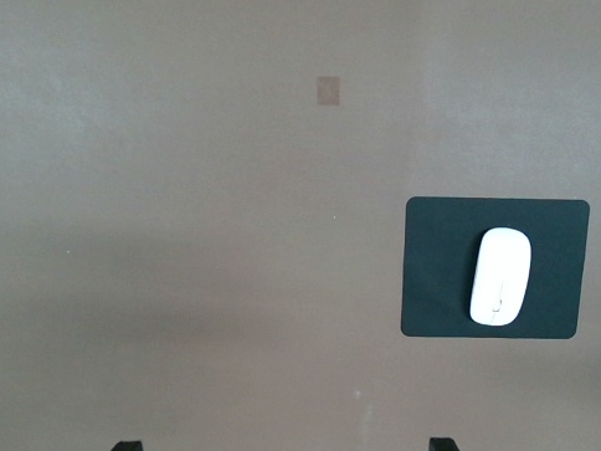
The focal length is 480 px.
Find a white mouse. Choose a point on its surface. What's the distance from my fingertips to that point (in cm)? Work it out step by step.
Where the fingertips would meet: pixel (289, 448), depth ≈ 16.4 cm
White mouse: pixel (504, 254), depth ≈ 53.1 cm
Ahead = object depth - fingertip depth = 53.1 - 16.4 = 36.7 cm
Right of the fingertips ≈ 21.6 cm
Down from the fingertips ≈ -7.6 cm
Distance = sqrt(ahead^2 + right^2 + down^2) = sqrt(36.7^2 + 21.6^2 + (-7.6)^2) = 43.3 cm
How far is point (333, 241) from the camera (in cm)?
54.9
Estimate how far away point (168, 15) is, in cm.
51.0
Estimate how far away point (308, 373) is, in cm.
57.8
